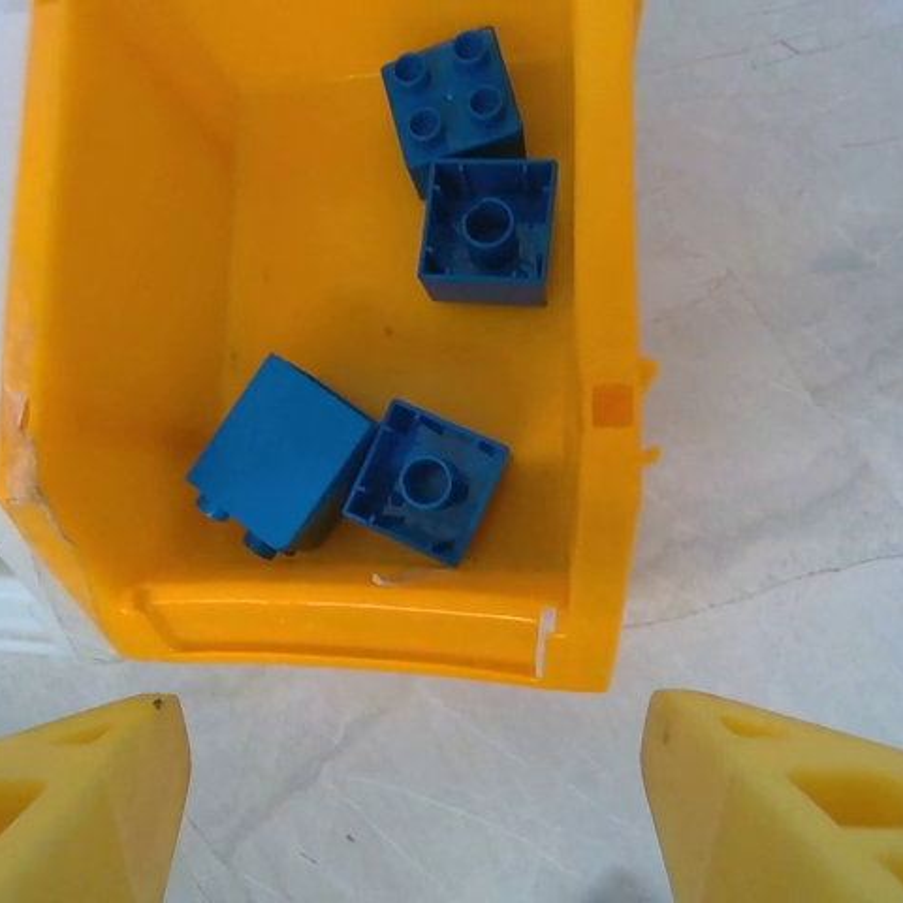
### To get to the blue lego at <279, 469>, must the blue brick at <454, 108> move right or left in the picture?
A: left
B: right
A: left

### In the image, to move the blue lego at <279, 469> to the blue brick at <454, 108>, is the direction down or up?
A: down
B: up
B: up

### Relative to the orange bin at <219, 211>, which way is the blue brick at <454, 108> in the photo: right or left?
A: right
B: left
A: right

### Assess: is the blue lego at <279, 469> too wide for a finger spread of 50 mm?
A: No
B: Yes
A: No

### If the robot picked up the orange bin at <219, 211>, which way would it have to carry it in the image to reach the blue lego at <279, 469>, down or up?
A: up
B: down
B: down

